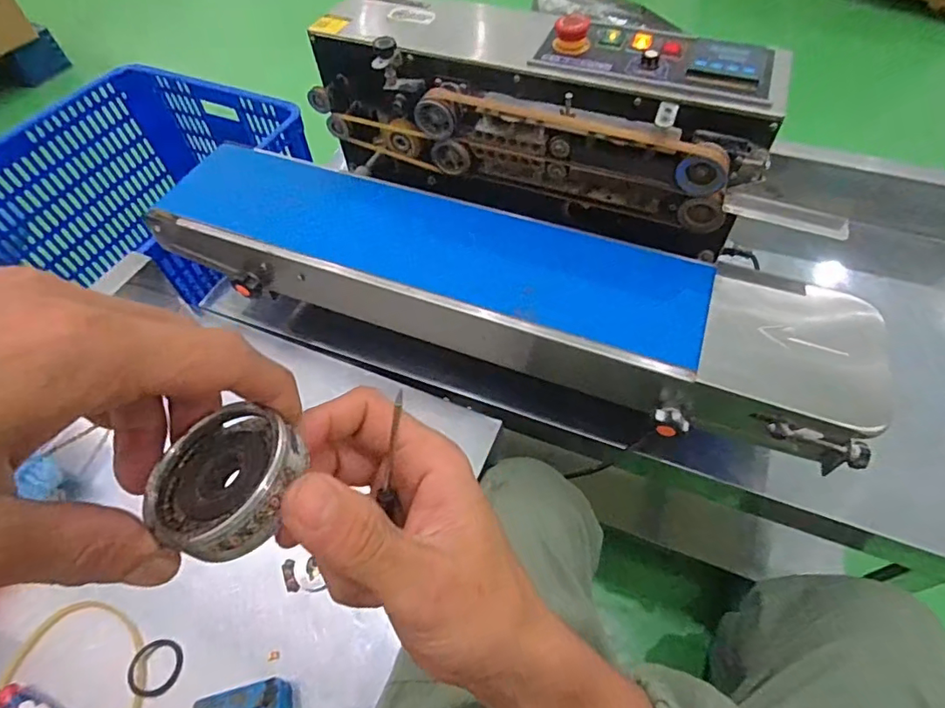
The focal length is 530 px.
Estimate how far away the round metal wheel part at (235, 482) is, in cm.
17.2
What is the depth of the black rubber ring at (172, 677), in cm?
46.8
